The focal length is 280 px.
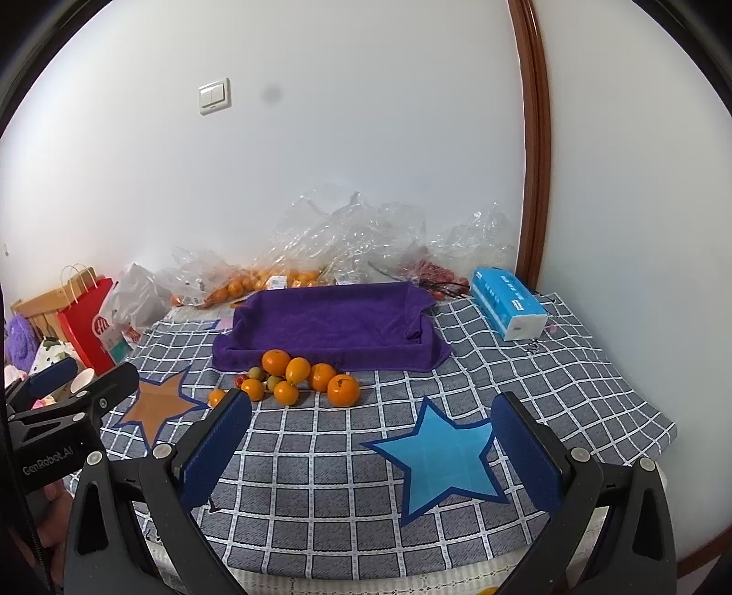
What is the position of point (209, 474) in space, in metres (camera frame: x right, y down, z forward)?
(-0.052, 0.052, 0.068)

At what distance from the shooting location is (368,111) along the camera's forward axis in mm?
530

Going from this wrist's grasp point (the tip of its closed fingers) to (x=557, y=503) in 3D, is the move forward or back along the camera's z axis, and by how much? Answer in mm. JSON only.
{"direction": "back", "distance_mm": 77}

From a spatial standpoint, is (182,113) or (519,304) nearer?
(519,304)

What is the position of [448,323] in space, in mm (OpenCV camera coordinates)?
(140, 22, 502)

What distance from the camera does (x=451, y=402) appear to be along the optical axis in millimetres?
350

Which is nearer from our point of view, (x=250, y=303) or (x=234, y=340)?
(x=234, y=340)

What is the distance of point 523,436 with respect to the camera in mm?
78

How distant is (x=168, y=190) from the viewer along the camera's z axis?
573 mm

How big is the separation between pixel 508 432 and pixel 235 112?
769 millimetres

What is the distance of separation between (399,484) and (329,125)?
0.687m

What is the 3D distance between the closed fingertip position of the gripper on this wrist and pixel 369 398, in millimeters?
254

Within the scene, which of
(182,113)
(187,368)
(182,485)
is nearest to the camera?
(182,485)

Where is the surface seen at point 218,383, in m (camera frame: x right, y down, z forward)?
(-0.245, 0.115, 0.394)

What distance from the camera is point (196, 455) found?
2.51 inches

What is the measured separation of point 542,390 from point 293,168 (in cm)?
67.3

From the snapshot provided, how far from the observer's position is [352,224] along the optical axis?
561 mm

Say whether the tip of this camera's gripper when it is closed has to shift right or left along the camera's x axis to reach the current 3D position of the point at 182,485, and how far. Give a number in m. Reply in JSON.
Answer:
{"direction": "left", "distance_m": 0.053}

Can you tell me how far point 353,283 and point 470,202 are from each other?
0.366 m

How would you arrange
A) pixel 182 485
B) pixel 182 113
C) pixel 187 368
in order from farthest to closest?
pixel 182 113
pixel 187 368
pixel 182 485

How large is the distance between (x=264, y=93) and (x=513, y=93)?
0.619 meters

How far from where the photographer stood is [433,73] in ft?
1.561

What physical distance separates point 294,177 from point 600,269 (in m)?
0.716

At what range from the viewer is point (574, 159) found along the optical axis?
444 mm

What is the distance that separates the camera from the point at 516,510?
0.693 ft

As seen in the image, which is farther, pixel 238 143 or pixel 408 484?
pixel 238 143

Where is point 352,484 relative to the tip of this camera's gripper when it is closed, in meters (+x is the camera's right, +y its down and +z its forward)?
(-0.022, 0.148, 0.131)
